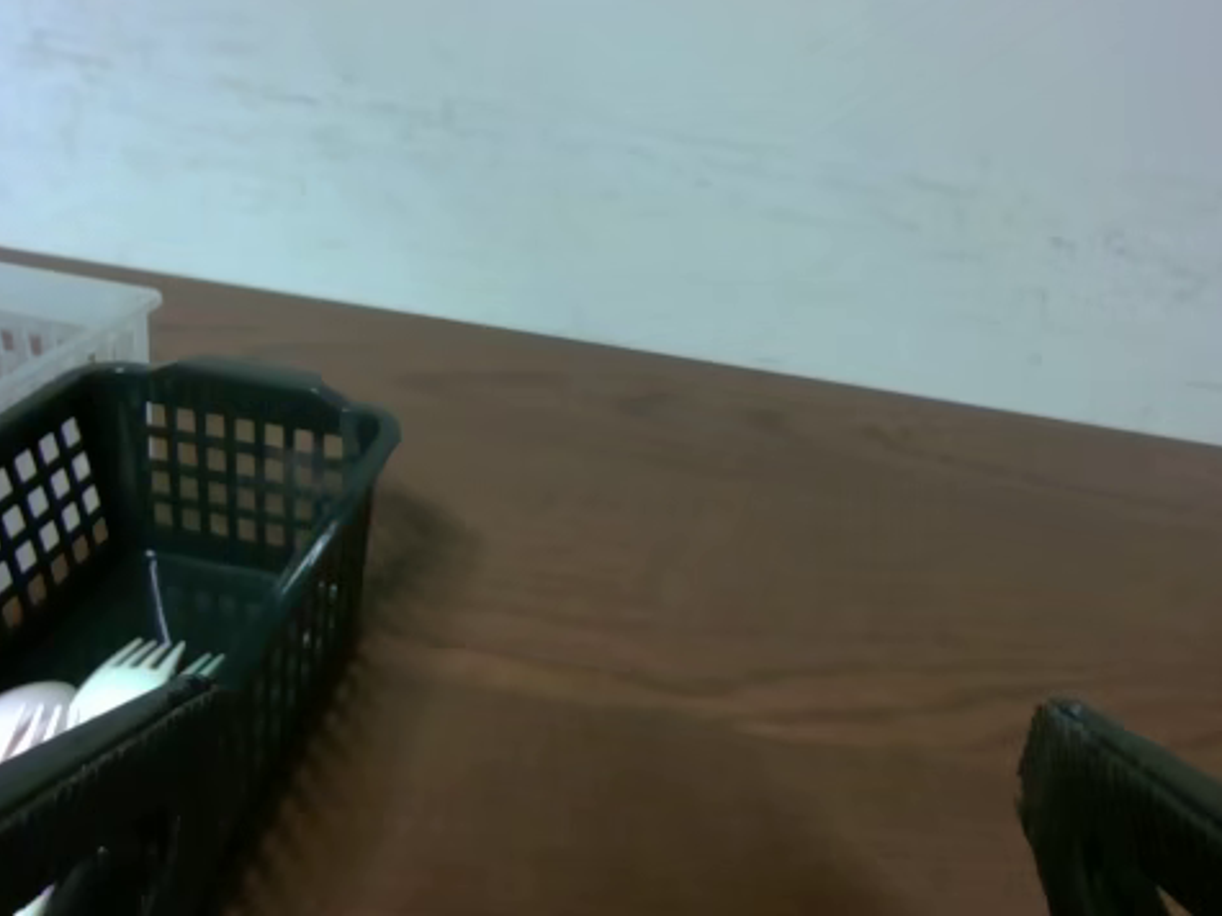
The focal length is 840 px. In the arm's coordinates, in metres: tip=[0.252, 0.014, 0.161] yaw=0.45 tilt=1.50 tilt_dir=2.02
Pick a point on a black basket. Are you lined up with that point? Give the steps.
Black basket: at (147, 508)
Going straight down, the gripper lands: below the image
Gap right in the image ~ -0.186 m
Gap up in the image ~ 0.220 m
Image right, in the arm's axes = (cos(yaw), sin(yaw)) = (cos(0.45), sin(0.45)) = (0.900, 0.435)
Image up, in the arm's axes = (-sin(yaw), cos(yaw)) = (-0.435, 0.900)
Move = gap right * image right + gap up * image up = -0.186 * (0.900, 0.435) + 0.220 * (-0.435, 0.900) = (-0.263, 0.117) m
New position = tip + move = (0.252, 0.014) + (-0.263, 0.117) = (-0.011, 0.131) m
Length of the move = sqrt((-0.263)**2 + 0.117**2) = 0.288 m
Lined up (within 0.02 m)? 0.288 >= 0.02, so no
